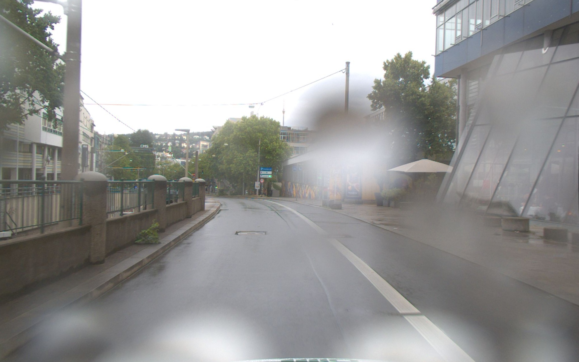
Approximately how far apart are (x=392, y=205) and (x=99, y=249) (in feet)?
80.4

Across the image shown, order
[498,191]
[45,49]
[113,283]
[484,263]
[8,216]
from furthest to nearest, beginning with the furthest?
1. [498,191]
2. [484,263]
3. [45,49]
4. [113,283]
5. [8,216]

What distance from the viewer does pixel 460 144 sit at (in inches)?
1101

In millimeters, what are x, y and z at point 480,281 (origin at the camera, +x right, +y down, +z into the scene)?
(2787, 1477, 7277)

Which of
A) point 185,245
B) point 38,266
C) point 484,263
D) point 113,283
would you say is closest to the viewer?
point 38,266

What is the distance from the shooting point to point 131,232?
9975 mm

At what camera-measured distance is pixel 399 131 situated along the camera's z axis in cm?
3765

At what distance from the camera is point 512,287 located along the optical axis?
22.5ft

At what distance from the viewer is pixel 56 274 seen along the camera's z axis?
6424 mm

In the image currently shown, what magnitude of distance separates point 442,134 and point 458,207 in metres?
15.9

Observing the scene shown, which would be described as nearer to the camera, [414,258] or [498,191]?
[414,258]

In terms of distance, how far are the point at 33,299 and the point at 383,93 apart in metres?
35.1

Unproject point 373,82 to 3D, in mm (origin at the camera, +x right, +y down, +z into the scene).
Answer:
(6275, -7165, 38444)

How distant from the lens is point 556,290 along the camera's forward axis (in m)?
6.56

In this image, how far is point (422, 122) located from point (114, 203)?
3406 cm

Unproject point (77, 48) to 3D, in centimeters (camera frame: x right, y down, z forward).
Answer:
(-348, -198, 783)

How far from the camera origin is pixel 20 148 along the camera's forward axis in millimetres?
54668

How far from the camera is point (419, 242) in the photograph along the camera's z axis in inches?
467

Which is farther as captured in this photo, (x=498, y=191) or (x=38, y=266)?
(x=498, y=191)

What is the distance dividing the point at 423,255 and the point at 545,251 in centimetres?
306

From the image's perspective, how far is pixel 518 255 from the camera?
9960mm

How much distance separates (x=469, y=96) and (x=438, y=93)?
11092mm

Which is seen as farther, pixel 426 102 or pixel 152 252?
pixel 426 102
